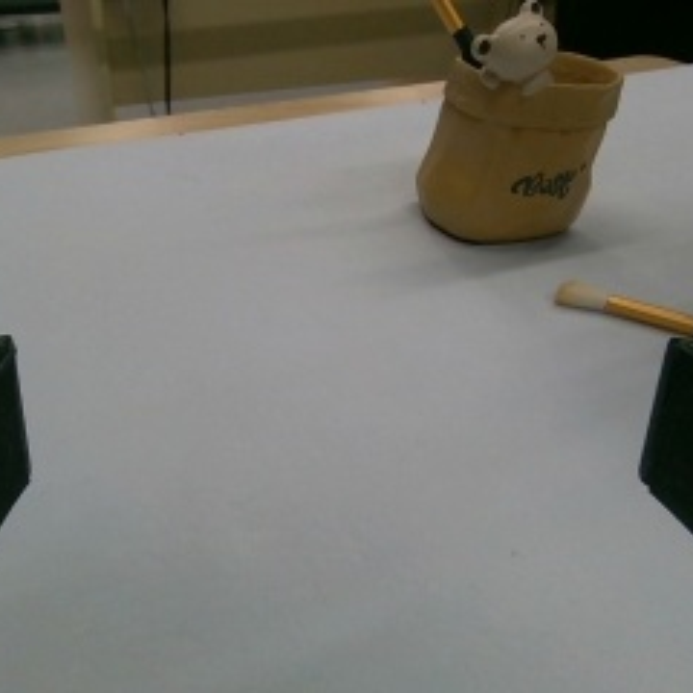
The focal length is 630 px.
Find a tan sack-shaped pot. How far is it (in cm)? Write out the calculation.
Location: (503, 174)
Edge pixels: (440, 120), (591, 169)
Size in the image = sqrt((591 - 440)^2 + (169 - 120)^2) = 159 px
Physical size: about 7.6 cm
Distance = focal length * physical size / size in the image = 630 * 7.6 / 159 = 30.1 cm
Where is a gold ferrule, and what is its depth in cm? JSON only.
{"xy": [665, 319], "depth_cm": 25.8}
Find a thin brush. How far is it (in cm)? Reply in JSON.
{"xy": [576, 295], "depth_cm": 27.1}
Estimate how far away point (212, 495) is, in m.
0.194
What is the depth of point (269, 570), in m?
0.174
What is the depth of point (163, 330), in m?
0.257
